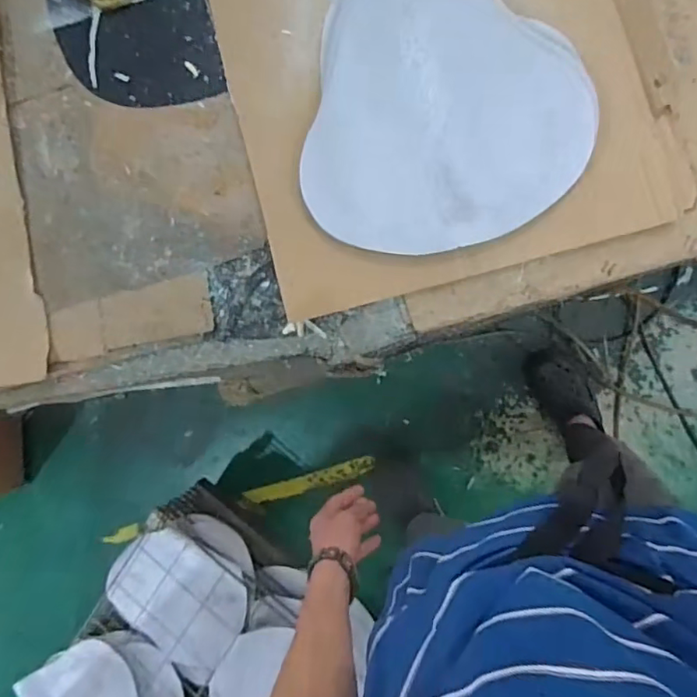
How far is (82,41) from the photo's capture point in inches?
28.68

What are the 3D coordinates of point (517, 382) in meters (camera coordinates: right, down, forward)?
(0.418, 0.075, 1.361)

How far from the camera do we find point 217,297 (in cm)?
74.4

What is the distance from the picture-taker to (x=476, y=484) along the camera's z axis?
4.566ft

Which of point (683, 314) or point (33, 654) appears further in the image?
point (33, 654)

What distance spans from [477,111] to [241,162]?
1.047 ft

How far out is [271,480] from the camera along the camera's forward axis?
5.030 ft

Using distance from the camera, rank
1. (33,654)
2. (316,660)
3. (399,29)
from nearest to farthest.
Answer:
(316,660)
(399,29)
(33,654)

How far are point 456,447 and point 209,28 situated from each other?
42.39 inches

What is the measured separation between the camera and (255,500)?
1.527m

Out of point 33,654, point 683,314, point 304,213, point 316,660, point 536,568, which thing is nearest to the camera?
point 536,568

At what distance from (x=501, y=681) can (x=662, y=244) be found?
0.494 meters

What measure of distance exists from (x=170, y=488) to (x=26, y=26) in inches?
46.29

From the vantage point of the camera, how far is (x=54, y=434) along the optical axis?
1.653 m

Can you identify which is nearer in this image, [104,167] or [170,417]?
[104,167]

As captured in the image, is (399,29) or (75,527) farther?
(75,527)

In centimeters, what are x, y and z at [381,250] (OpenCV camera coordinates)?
(4.0, -11.9, 63.6)

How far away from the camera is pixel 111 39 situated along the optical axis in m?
0.720

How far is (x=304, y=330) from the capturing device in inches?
28.96

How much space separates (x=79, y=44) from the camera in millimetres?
730

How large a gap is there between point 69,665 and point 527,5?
159.1cm

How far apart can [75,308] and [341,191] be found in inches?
16.23

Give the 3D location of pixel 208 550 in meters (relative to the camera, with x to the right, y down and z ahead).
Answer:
(-0.303, 0.430, 1.296)
